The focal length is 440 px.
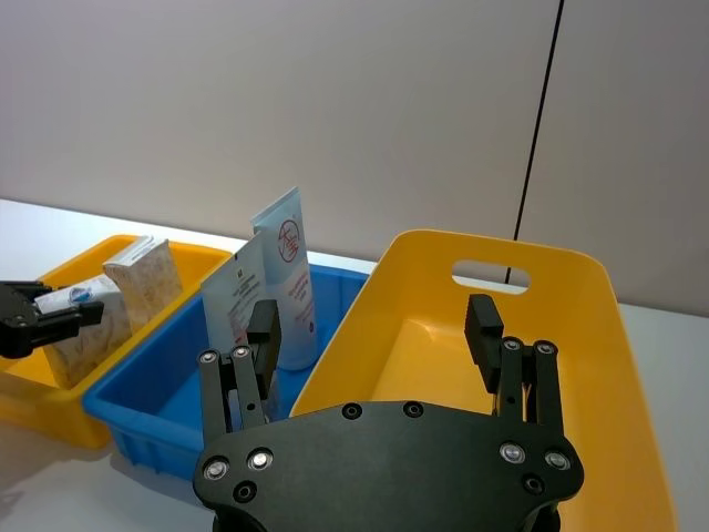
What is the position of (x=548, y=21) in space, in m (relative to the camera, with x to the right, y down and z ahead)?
(0.195, -0.245, 0.435)

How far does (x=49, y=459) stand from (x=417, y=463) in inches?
15.07

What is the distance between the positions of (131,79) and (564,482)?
2.330 feet

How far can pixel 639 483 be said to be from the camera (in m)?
0.235

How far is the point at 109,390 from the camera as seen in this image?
0.324 meters

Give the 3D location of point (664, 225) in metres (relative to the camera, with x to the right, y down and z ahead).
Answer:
(0.355, -0.044, 0.497)

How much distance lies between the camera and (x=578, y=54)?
441mm

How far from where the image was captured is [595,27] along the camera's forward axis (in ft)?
1.396

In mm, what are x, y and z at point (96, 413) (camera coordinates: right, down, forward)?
(-183, 106, 305)

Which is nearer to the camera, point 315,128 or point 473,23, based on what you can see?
point 473,23

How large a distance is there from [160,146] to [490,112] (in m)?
0.482

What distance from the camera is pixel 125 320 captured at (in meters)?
0.382

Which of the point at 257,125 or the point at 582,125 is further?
the point at 257,125

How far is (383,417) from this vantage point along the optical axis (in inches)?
4.66

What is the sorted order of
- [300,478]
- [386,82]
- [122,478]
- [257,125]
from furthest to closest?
[257,125] → [386,82] → [122,478] → [300,478]

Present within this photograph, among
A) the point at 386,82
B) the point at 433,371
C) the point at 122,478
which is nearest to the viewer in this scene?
the point at 122,478

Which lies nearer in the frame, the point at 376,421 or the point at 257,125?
the point at 376,421

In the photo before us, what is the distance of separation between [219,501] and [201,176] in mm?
629

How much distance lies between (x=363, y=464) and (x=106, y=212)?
805 millimetres

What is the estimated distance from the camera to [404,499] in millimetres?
99

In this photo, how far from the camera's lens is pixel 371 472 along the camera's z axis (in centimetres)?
10.5

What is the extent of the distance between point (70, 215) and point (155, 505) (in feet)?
2.006

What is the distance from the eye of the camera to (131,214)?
750 mm
